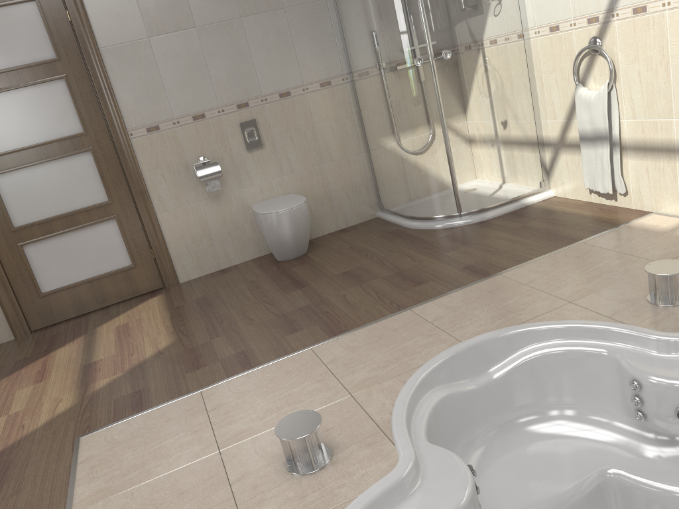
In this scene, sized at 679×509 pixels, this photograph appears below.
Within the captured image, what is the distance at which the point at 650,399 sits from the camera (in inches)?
76.2

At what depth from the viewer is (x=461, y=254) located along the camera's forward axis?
10.7 feet

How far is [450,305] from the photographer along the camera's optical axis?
2.67 metres

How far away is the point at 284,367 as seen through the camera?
2.48m

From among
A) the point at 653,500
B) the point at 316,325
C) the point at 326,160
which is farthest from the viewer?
the point at 326,160

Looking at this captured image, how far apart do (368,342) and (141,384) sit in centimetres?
105

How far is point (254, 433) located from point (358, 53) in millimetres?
2728

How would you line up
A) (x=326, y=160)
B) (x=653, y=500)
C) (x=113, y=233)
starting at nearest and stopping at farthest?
(x=653, y=500), (x=113, y=233), (x=326, y=160)

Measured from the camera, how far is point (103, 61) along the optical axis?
3.61 metres

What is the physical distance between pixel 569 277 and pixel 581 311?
0.35 metres

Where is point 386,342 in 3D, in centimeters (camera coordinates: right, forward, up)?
(20, 247, -37)

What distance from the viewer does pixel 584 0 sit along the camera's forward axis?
10.3 ft

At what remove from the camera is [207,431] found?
7.06ft

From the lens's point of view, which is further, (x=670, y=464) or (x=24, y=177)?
(x=24, y=177)

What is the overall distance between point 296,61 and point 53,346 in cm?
238

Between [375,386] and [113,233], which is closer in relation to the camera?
[375,386]

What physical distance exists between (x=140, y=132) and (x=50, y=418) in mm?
1920

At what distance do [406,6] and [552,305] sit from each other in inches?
78.4

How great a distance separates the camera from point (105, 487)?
197 centimetres

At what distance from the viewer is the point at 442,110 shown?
11.7 ft

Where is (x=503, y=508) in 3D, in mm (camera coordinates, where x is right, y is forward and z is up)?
(555, 1988, -860)

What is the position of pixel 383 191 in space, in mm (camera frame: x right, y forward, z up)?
(321, 4275, 460)

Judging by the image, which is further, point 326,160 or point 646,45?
point 326,160
